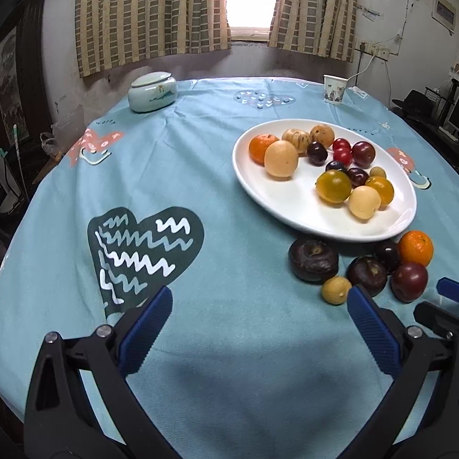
Operator: From the camera, how far is the orange at [414, 246], in mm?
Robot: Roughly 184 millimeters from the viewpoint.
Operator: Need the closer of the paper cup and the white plate to the camera.
Robot: The white plate.
Operator: Tell me how wide the dark brown round fruit at [314, 262] is. Report lengths in mm.
Robot: About 45 millimeters across.
Operator: Depth reading at the dark brown round fruit at [314, 262], in mm?
Robot: Maybe 181 millimeters.
